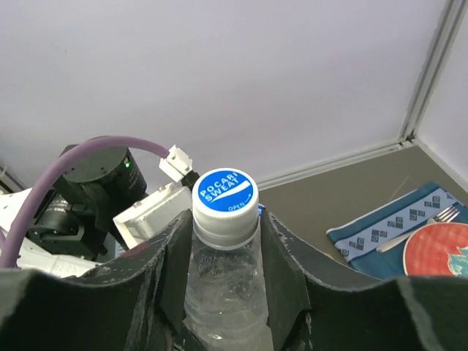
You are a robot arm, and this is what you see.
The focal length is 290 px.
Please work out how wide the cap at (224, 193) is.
2.8 centimeters.
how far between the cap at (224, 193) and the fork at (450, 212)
69.3 centimeters.
